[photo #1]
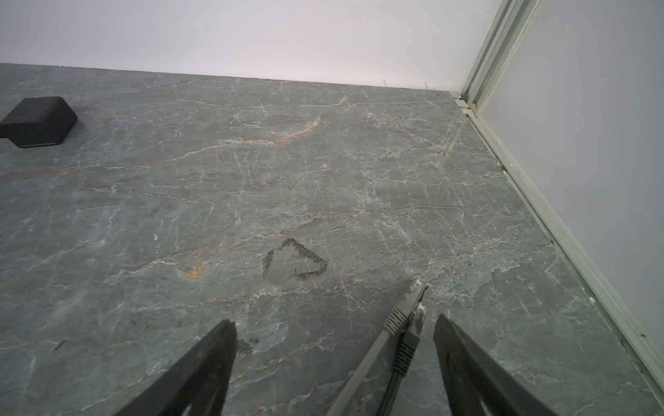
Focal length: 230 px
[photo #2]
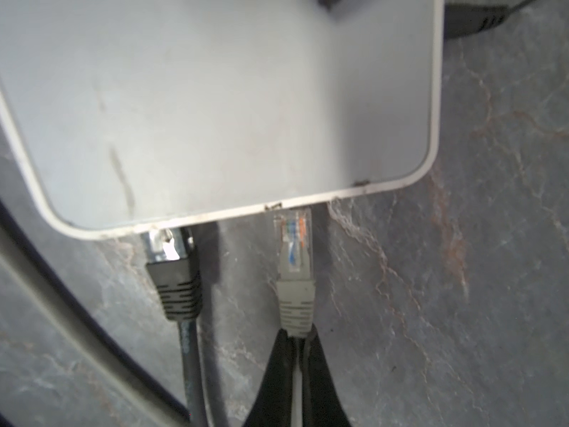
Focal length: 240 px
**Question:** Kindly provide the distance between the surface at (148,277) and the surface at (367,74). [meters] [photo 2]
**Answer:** 0.10

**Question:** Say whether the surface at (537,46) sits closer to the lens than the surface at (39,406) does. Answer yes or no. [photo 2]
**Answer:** Yes

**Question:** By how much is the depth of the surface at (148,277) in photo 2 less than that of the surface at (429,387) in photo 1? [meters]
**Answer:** 0.05

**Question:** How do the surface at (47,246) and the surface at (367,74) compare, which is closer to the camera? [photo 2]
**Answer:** surface at (367,74)

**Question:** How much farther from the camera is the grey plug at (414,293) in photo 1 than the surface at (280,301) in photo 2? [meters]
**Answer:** 0.08

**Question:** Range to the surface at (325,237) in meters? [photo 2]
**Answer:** 0.09

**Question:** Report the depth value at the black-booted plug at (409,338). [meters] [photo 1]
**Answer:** 0.15

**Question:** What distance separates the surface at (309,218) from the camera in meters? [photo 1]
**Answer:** 0.21

